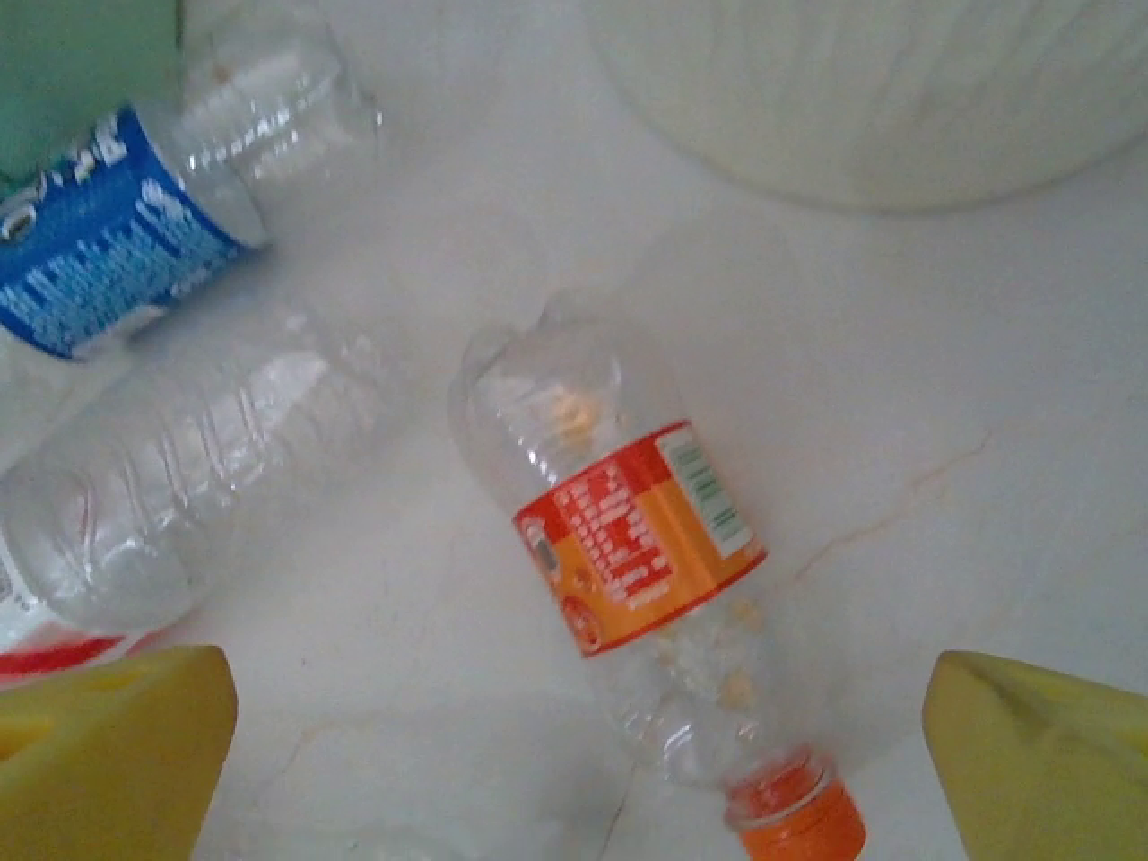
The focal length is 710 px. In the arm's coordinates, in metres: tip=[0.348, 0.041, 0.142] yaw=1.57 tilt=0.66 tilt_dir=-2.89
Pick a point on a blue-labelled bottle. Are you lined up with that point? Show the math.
Blue-labelled bottle: at (108, 252)
Spot straight below the gripper: (637, 626)
Gap right in the picture ≈ -0.166 m
Gap up in the picture ≈ 0.110 m
Picture right, in the arm's axes = (cos(yaw), sin(yaw)) = (cos(1.57), sin(1.57)) = (0.001, 1.000)
Picture up, in the arm's axes = (-sin(yaw), cos(yaw)) = (-1.000, 0.001)
Move = gap right × picture right + gap up × picture up = -0.166 × (0.001, 1.000) + 0.110 × (-1.000, 0.001) = (-0.110, -0.166) m
New position = tip + move = (0.348, 0.041) + (-0.110, -0.166) = (0.238, -0.125) m
Distance to move = √((-0.110)² + (-0.166)²) = 0.199 m
Lined up (within 0.02 m)? 0.199 ≥ 0.02, so no
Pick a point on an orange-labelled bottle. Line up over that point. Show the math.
Orange-labelled bottle: at (637, 540)
Spot straight below the gripper: (637, 626)
Gap right in the picture ≈ 0.001 m
Gap up in the picture ≈ 0.020 m
Picture right, in the arm's axes = (cos(yaw), sin(yaw)) = (cos(1.57), sin(1.57)) = (0.001, 1.000)
Picture up, in the arm's axes = (-sin(yaw), cos(yaw)) = (-1.000, 0.001)
Move = gap right × picture right + gap up × picture up = 0.001 × (0.001, 1.000) + 0.020 × (-1.000, 0.001) = (-0.020, 0.001) m
New position = tip + move = (0.348, 0.041) + (-0.020, 0.001) = (0.328, 0.042) m
Distance to move = √((-0.020)² + 0.001²) = 0.02002 m
Lined up before the move (within 0.02 m)? 0.02002 ≥ 0.02, so no
